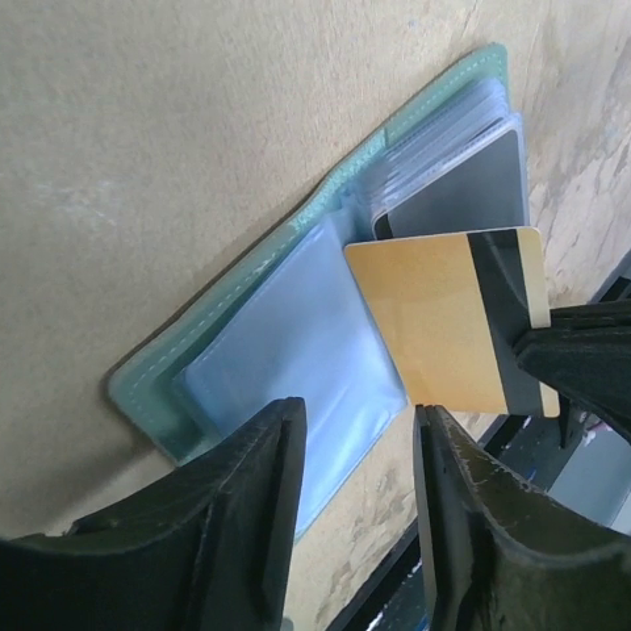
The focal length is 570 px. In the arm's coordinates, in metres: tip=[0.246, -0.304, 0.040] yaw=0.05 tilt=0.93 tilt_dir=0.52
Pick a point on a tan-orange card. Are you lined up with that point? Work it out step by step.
Tan-orange card: pixel (451, 285)
Spot straight below the gripper: (298, 379)
Offset right in the picture ≈ 0.038 m
Offset up in the picture ≈ 0.024 m
Picture right, in the arm's axes = (cos(yaw), sin(yaw)) = (cos(0.05), sin(0.05)) = (0.999, 0.050)
Picture up, in the arm's axes = (-sin(yaw), cos(yaw)) = (-0.050, 0.999)
Move = offset right × picture right + offset up × picture up = 0.038 × (0.999, 0.050) + 0.024 × (-0.050, 0.999) = (0.037, 0.026) m
Goal = tip + move = (0.246, -0.304) + (0.037, 0.026) = (0.283, -0.278) m
Distance to move = √(0.037² + 0.026²) = 0.045 m
Lined up (within 0.02 m)? 0.045 ≥ 0.02, so no
